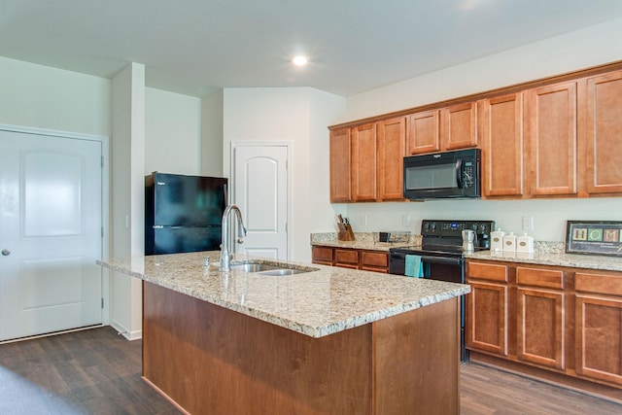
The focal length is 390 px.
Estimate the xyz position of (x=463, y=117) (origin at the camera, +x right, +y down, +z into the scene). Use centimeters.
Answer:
(137, -81, 354)

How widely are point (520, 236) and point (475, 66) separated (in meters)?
1.66

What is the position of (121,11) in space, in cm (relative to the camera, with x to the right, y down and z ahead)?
(-135, -141, 281)

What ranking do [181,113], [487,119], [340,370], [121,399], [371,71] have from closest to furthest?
[340,370]
[121,399]
[487,119]
[371,71]
[181,113]

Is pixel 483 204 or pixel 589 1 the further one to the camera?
pixel 483 204

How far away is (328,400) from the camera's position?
1519 millimetres

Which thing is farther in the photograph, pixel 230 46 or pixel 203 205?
pixel 203 205

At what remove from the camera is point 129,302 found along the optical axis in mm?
3871

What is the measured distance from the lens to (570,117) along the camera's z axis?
2.93m

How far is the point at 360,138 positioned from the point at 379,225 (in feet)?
3.41

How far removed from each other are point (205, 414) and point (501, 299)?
7.31 ft

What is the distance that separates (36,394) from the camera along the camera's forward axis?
266 centimetres

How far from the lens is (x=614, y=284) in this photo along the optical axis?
247 cm

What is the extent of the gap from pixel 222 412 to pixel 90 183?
3182 millimetres

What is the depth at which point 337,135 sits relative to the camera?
467 centimetres

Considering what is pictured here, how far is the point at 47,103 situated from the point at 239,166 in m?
2.00

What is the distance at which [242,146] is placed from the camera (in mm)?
4508

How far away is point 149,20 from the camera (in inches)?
117

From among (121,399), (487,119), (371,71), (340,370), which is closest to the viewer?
(340,370)

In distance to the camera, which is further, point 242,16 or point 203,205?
point 203,205

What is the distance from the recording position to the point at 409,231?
14.0ft

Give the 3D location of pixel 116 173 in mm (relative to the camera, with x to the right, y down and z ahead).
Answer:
(-2083, -364, 4191)

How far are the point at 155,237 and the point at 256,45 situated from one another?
2019 millimetres
